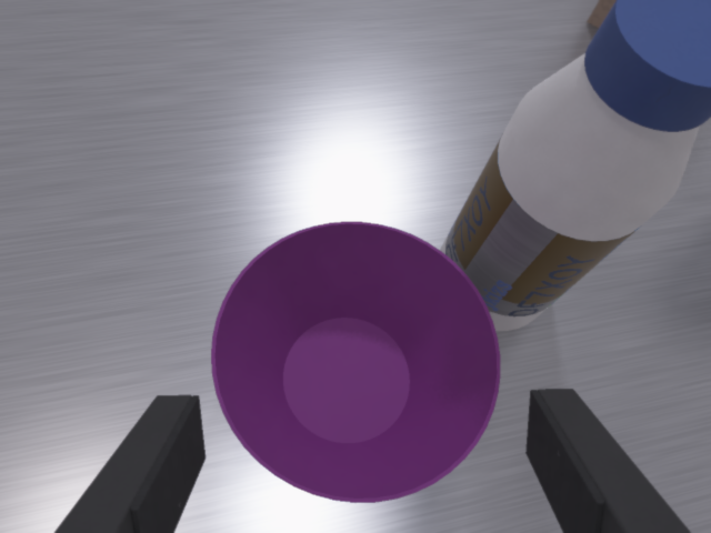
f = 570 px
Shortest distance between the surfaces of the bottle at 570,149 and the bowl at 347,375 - 7 mm
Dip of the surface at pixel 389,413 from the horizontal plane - 0 degrees
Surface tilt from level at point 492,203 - 90 degrees
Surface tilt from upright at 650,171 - 21 degrees
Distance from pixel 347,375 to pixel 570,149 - 102 mm
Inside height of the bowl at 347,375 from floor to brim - 34 mm
